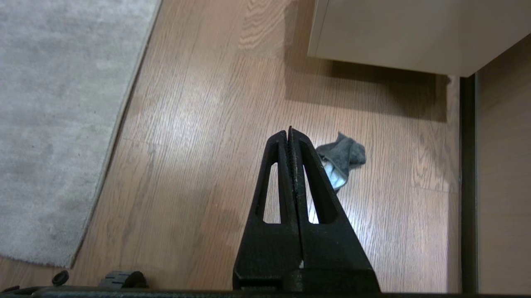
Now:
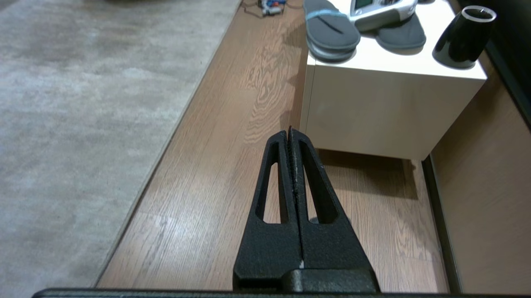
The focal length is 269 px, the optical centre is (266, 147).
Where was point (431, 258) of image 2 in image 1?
[448, 189]
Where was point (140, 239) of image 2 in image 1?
[128, 170]
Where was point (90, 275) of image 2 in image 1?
[82, 208]
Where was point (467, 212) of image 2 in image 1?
[510, 147]
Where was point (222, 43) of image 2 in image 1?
out of view
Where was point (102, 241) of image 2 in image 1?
[87, 174]
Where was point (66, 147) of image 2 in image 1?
[17, 57]
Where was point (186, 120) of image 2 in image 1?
[163, 17]
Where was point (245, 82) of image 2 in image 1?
out of view
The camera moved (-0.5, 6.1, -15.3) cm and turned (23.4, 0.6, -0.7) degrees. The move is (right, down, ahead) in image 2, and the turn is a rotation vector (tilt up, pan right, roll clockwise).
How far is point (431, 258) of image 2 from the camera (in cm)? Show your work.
Match in image 1: (448, 189)
Lens distortion: small
Corrected for the turn = (448, 189) rotated by (-23.4, -0.6, 0.7) degrees = (473, 319)
Disparity in y = 319 - 258 = 61 px
Pixels from centre = 319 - 147 = 172 px
Depth = (focal length · move down - pixels from centre · move ahead) / disparity = (269 · 6.1 - 172 · (-15.3)) / 61 = (1640.9 - (-2631.6)) / 61 = 4272.5 / 61 = 70.0 cm
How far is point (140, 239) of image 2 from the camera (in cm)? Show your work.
Match in image 1: (128, 170)
Lens distortion: small
Corrected for the turn = (128, 170) rotated by (-23.4, -0.6, 0.7) degrees = (105, 290)
Disparity in y = 290 - 239 = 51 px
Pixels from centre = 290 - 147 = 143 px
Depth = (focal length · move down - pixels from centre · move ahead) / disparity = (269 · 6.1 - 143 · (-15.3)) / 51 = (1640.9 - (-2187.9)) / 51 = 3828.8 / 51 = 75.1 cm
